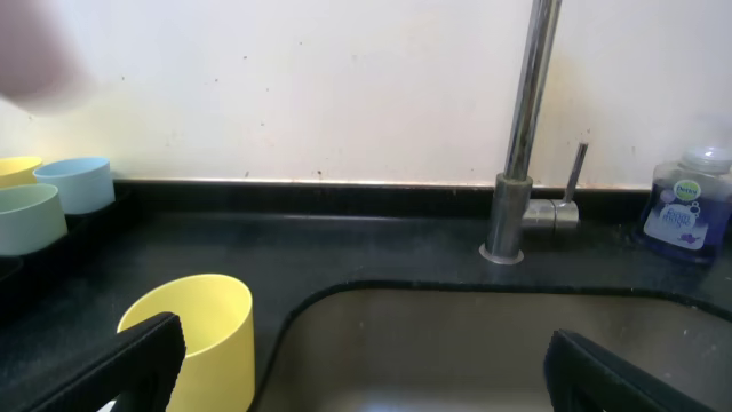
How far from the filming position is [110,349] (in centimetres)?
7.5

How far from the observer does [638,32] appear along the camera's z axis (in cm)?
42.9

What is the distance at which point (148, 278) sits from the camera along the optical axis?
389mm

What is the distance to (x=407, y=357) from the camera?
1.299 ft

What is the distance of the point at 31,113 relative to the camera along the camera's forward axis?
19.10 inches

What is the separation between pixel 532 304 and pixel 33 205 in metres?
0.50

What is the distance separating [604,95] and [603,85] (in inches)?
0.51

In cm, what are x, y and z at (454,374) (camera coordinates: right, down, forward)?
(9.7, 17.7, 40.0)

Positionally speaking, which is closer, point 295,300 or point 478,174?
point 295,300

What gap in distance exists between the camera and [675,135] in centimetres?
47.6

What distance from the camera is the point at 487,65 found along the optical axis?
44.7 cm

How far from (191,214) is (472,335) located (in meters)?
0.40

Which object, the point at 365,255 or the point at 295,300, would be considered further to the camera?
the point at 365,255

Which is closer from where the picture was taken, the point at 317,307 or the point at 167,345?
the point at 167,345

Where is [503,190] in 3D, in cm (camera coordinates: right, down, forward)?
(14.5, -2.0, 38.8)

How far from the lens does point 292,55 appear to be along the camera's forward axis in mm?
448

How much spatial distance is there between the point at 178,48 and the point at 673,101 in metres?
0.61
